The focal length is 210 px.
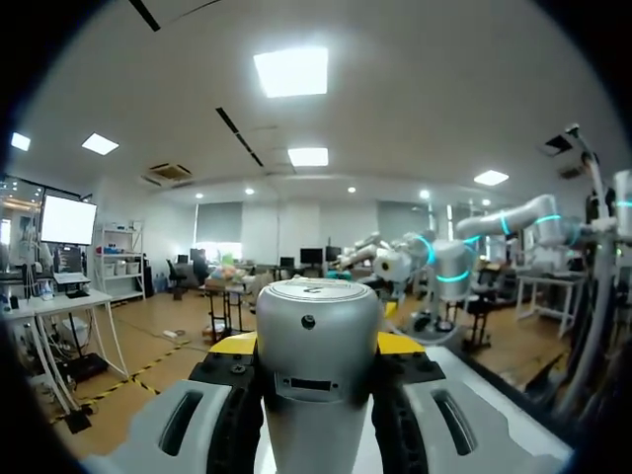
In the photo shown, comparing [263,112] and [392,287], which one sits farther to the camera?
[263,112]

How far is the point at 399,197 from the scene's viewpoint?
16.141ft

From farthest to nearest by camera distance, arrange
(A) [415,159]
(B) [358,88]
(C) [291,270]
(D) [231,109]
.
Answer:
(C) [291,270] → (A) [415,159] → (D) [231,109] → (B) [358,88]

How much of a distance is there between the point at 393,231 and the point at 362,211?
856 mm

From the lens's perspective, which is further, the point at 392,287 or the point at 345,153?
the point at 345,153

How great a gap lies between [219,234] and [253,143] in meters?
2.864

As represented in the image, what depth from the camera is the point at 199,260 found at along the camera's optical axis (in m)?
4.499

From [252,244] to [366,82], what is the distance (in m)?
4.125

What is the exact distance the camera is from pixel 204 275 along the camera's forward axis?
4.420m

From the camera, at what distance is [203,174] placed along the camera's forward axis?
3.534 metres

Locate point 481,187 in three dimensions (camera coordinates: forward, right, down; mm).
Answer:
(3769, 3824, -1369)

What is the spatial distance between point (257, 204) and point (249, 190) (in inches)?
20.45

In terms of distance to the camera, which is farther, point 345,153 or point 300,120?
point 345,153

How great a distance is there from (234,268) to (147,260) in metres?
3.334

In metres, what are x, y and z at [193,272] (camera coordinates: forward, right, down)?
(4.367, -3.089, 0.667)

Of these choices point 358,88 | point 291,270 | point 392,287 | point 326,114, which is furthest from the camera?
point 291,270

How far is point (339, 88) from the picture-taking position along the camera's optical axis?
1621 mm

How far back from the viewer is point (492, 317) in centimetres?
245.9

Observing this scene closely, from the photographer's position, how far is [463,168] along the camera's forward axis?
305.8 centimetres

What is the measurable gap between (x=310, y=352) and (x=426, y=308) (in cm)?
255.3

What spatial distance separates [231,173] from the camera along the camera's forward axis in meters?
3.666

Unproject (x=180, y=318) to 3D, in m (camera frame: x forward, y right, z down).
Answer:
(2.640, -2.241, 1.180)

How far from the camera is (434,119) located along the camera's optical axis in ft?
6.282
